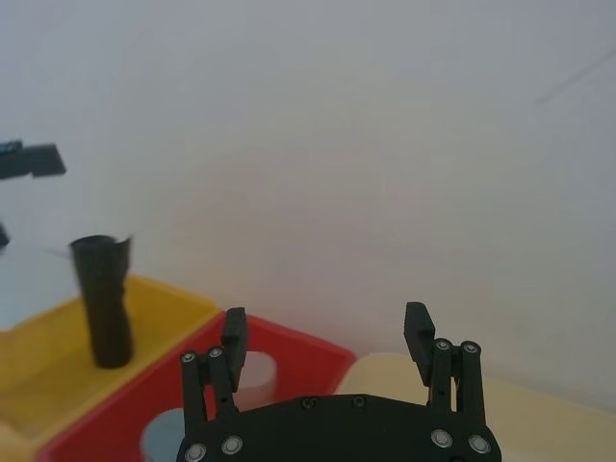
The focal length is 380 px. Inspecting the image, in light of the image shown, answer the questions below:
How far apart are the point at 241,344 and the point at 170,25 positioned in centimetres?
47.9

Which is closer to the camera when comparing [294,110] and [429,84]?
[429,84]

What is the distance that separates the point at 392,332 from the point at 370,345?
0.123ft

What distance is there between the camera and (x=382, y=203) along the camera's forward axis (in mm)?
431

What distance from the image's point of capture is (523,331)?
15.97 inches

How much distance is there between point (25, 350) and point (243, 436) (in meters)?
0.46

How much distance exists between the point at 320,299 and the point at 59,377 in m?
0.33

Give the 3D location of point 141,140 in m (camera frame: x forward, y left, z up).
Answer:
(0.561, 0.248, 0.134)

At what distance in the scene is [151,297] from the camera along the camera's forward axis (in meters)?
0.53

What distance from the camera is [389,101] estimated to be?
39.7 cm

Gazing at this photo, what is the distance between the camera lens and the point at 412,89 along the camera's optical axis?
384 millimetres

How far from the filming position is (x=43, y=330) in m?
0.45

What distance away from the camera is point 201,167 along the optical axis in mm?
525

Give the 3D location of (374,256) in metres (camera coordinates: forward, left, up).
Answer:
(0.454, -0.079, -0.031)

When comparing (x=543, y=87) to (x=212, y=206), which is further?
(x=212, y=206)

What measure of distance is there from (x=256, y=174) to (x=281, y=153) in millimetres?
47

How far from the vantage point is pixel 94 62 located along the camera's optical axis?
0.56 m

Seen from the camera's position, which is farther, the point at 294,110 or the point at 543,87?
the point at 294,110

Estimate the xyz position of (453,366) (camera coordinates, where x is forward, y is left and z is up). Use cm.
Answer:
(14.1, -5.4, -5.1)

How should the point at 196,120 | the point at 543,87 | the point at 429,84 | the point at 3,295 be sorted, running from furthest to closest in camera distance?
1. the point at 3,295
2. the point at 196,120
3. the point at 429,84
4. the point at 543,87

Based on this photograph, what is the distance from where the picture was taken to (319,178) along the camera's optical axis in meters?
0.46

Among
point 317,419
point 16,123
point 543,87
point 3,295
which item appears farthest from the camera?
point 16,123

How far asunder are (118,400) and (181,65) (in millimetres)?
401
